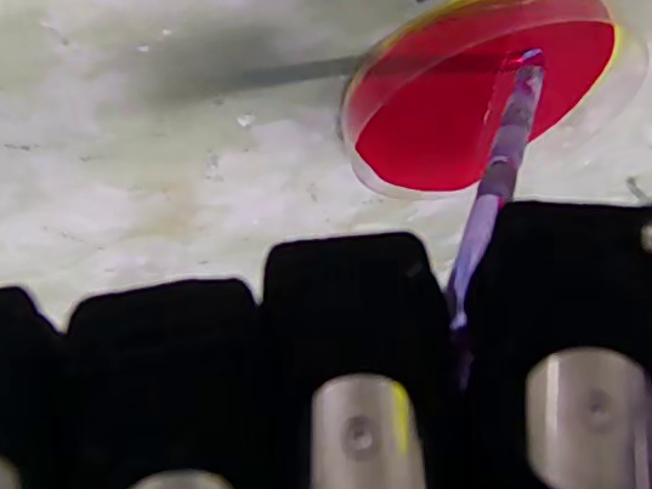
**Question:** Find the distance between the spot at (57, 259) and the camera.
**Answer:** I'd estimate 0.226 meters.

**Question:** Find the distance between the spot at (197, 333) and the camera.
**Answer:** I'd estimate 0.067 meters.

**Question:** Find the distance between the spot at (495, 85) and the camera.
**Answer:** I'd estimate 0.176 meters.

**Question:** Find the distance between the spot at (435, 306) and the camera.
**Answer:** I'd estimate 0.068 meters.

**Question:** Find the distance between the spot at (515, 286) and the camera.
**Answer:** I'd estimate 0.065 meters.

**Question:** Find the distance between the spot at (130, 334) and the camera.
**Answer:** I'd estimate 0.068 meters.

